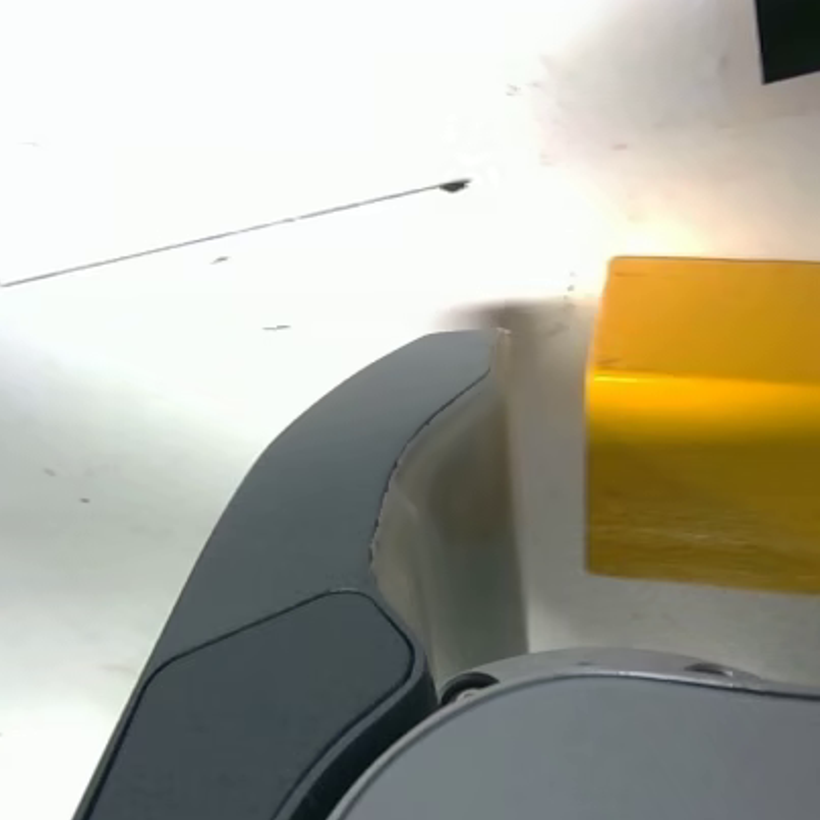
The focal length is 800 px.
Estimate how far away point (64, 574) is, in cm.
23.2
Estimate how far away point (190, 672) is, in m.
0.070
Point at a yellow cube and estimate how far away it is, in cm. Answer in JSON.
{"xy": [733, 424], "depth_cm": 11.0}
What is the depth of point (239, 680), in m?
0.069
